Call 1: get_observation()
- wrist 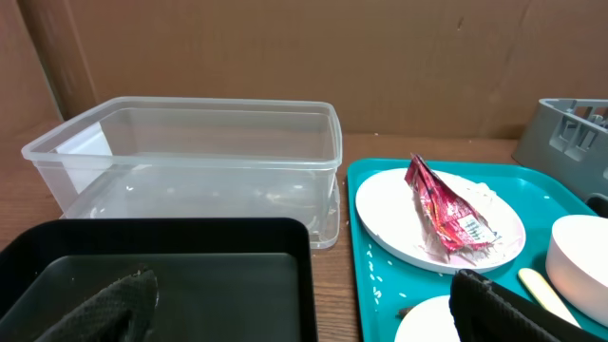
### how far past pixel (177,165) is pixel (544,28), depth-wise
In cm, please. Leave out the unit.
21.6

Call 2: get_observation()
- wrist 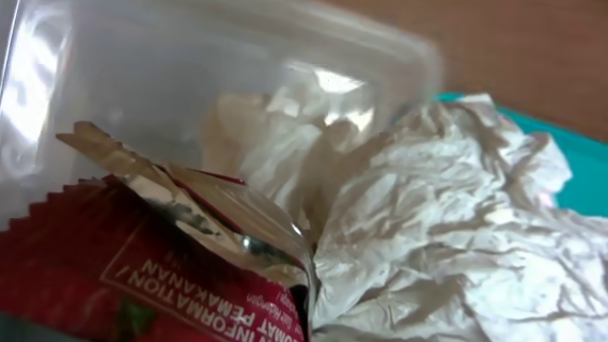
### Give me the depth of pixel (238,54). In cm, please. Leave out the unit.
29.7

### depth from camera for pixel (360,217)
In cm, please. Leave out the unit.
23.9

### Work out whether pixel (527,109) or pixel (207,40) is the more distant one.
pixel (527,109)

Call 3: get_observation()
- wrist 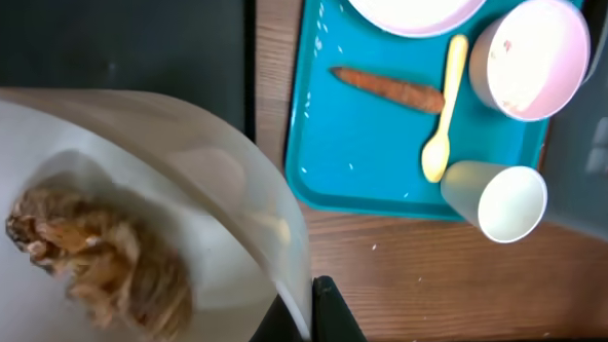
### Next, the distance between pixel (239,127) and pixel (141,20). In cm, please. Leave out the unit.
12.9

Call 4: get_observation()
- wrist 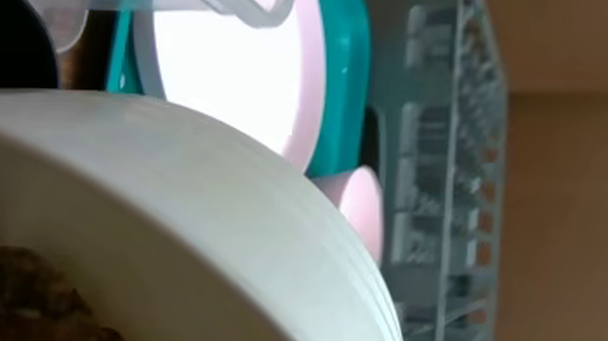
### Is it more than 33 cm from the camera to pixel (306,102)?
Yes

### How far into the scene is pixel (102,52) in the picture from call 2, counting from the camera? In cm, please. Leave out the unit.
28.0

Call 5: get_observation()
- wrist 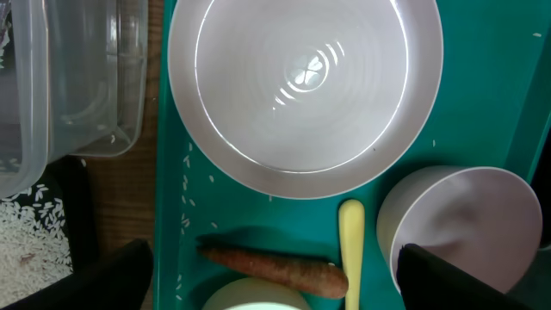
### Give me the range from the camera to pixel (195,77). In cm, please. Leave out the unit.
19.3

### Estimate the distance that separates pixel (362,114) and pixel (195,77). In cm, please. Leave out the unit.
12.6

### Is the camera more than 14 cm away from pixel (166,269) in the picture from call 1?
Yes

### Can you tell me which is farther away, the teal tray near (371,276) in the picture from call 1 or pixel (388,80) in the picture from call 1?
pixel (388,80) in the picture from call 1

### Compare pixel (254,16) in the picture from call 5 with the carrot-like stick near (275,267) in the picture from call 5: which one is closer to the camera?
pixel (254,16) in the picture from call 5

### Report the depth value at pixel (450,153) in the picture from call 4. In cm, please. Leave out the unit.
51.9

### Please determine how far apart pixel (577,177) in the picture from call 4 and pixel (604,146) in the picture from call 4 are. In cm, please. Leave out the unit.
8.1

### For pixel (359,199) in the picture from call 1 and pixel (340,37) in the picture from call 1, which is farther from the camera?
pixel (340,37) in the picture from call 1

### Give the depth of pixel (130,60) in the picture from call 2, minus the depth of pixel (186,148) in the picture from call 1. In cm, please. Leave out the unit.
-18.9

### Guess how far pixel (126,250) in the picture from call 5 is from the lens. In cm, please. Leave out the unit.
8.2

